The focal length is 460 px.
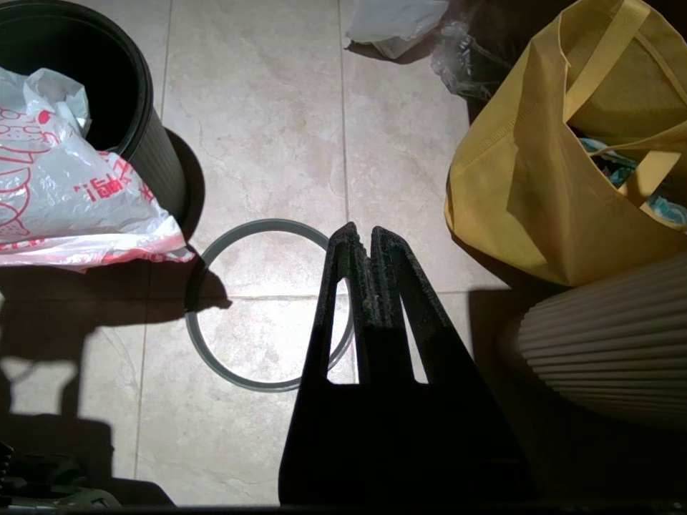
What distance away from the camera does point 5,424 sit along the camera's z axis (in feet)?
2.05

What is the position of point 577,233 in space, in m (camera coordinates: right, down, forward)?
(0.244, -0.025, 0.489)

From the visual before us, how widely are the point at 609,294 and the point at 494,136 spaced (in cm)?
24.9

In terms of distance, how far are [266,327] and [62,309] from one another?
1.000ft

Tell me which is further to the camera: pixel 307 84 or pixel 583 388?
pixel 307 84

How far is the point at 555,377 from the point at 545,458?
0.17 m

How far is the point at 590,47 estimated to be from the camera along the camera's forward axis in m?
0.49

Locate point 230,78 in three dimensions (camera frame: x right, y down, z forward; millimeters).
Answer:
(-196, -307, 786)

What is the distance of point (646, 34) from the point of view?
1.428ft

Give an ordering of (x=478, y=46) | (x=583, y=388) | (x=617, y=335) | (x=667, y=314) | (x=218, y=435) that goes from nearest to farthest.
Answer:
(x=667, y=314) → (x=617, y=335) → (x=583, y=388) → (x=218, y=435) → (x=478, y=46)

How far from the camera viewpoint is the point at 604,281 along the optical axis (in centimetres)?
47.7

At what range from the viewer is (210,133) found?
2.483 ft

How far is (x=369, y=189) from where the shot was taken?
743mm

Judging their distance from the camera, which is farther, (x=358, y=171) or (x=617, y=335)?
(x=358, y=171)

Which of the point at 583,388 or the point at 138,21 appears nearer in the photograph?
the point at 583,388

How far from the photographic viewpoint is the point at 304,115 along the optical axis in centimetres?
77.3

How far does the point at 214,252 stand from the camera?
704 millimetres

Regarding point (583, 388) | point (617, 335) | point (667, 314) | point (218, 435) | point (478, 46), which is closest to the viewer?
point (667, 314)

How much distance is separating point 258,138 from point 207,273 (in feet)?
0.78

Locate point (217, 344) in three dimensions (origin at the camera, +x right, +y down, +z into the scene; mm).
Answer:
(-185, 127, 668)

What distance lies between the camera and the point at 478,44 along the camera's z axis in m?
0.74

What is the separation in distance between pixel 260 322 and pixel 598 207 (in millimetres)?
458

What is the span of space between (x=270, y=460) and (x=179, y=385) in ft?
0.55
